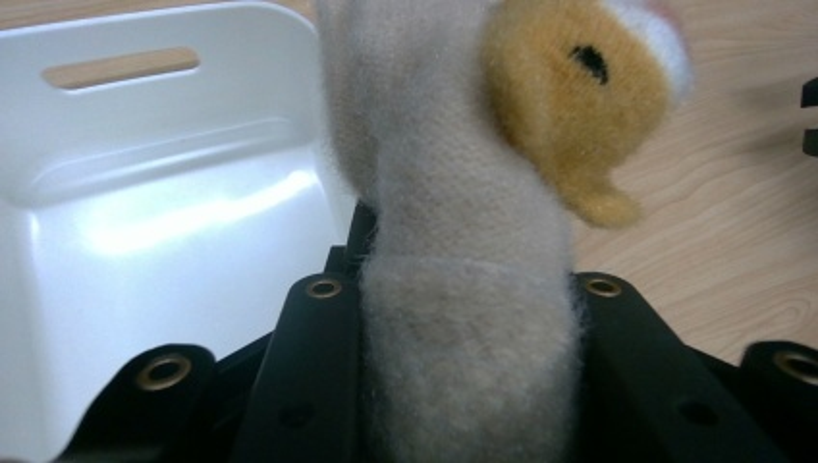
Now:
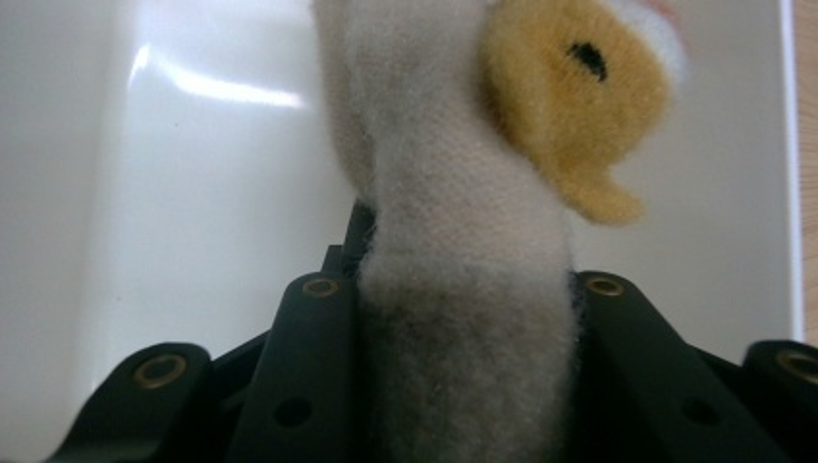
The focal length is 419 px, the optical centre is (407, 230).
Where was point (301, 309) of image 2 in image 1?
on the gripper
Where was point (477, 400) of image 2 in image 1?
moved
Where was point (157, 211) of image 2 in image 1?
[80, 365]
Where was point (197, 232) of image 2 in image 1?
[112, 368]
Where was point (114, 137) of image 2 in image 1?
[39, 330]
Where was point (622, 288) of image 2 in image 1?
on the gripper
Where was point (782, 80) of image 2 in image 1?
hidden
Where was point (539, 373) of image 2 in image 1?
moved
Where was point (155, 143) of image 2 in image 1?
[67, 323]
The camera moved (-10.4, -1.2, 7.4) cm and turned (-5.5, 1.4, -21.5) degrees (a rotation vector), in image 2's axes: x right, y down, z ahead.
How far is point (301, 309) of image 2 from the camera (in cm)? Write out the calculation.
Same point in image 1: it moves with the camera, so can't triangulate
Depth by eye ≈ 7.4 cm
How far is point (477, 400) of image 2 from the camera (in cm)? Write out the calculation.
Same point in image 1: it moved, so can't triangulate
Depth by eye ≈ 6.5 cm
